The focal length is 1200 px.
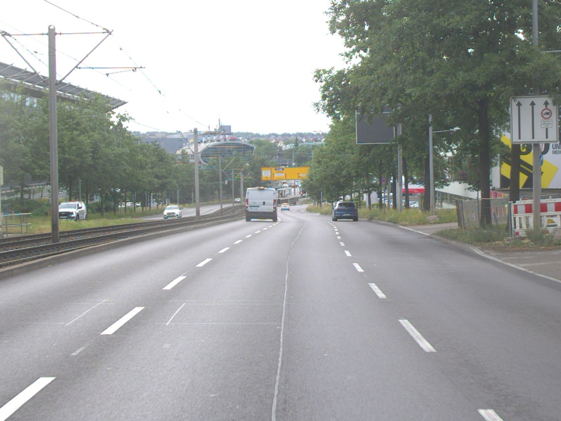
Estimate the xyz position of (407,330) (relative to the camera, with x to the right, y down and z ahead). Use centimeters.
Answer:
(142, 133, 1344)

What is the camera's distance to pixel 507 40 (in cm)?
3628

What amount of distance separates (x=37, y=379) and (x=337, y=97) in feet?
186

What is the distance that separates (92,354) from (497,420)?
4291mm

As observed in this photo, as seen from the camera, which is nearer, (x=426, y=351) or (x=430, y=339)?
(x=426, y=351)

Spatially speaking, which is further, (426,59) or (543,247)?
(426,59)

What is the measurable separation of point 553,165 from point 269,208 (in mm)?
18332

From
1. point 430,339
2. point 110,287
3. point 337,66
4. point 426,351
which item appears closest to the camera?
point 426,351

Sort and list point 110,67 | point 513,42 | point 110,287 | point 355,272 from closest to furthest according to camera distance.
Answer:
1. point 110,287
2. point 355,272
3. point 513,42
4. point 110,67

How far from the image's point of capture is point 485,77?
32.1 meters

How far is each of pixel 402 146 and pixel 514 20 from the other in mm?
39767

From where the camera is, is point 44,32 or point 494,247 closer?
point 494,247

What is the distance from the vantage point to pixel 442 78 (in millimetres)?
32908

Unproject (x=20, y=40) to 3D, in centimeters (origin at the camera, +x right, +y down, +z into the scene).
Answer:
(-895, -580, 4151)

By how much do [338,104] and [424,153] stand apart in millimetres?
12984

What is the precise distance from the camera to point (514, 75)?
3744 cm

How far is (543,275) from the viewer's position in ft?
73.9

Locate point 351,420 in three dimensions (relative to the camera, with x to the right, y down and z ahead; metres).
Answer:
(0.47, 1.38, 7.99)

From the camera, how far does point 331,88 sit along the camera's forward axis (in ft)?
216

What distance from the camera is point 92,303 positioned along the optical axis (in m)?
16.1

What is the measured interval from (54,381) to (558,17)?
84.3 ft

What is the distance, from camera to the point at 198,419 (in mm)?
7980

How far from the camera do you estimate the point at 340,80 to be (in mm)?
64382
